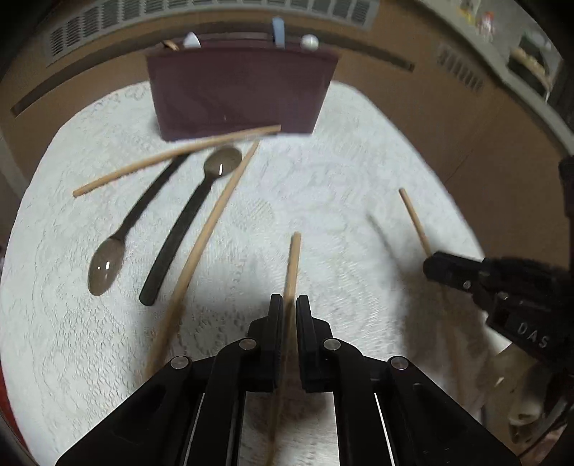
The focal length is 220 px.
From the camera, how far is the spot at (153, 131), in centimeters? Roughly 20.0 cm.
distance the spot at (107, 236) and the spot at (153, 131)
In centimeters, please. Roughly 14.6 cm.
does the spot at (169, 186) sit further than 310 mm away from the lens No.
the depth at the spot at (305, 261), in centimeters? Roughly 14.8 cm.
